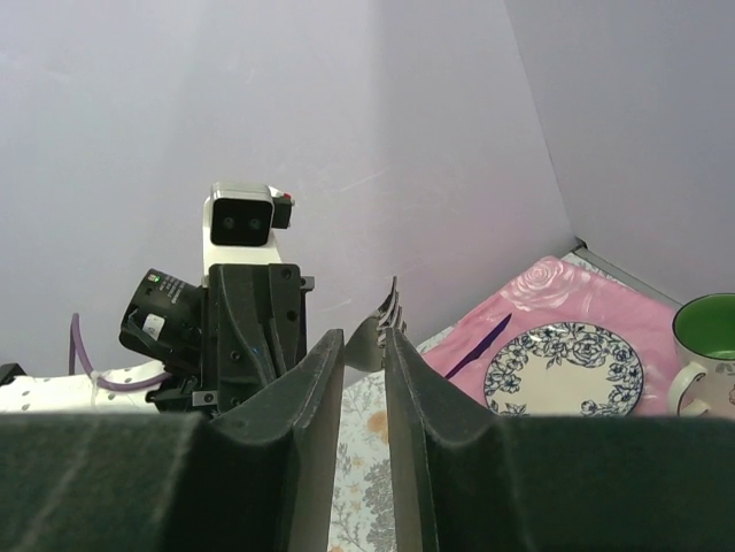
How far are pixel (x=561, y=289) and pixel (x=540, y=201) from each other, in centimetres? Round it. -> 18 centimetres
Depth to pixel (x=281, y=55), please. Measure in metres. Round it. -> 0.64 metres
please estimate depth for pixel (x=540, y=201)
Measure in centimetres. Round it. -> 86 centimetres
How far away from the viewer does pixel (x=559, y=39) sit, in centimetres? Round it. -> 63 centimetres
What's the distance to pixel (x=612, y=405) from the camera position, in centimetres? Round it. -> 59 centimetres
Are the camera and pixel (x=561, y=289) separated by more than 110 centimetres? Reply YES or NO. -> NO
